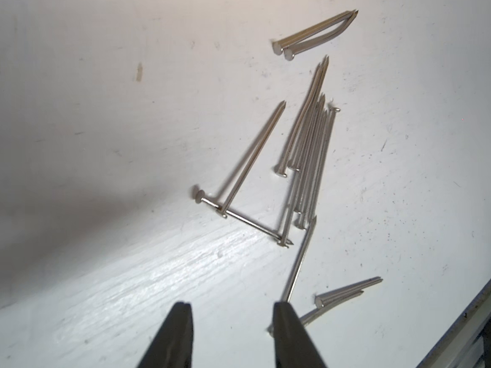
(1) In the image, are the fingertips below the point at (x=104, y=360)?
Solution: no
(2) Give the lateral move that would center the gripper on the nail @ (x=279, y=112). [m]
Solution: right by 0.025
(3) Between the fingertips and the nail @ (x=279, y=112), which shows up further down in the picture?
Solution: the fingertips
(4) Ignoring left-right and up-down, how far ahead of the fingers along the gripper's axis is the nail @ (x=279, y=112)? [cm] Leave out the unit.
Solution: 9.9
